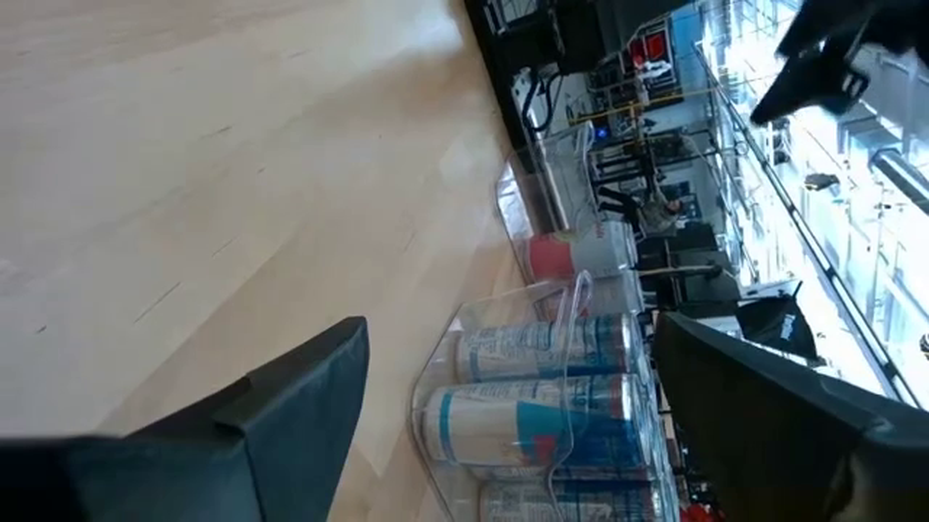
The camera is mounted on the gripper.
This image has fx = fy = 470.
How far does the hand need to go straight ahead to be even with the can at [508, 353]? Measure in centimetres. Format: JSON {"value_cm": 19.7}
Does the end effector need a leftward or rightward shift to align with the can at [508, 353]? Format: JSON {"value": "right"}
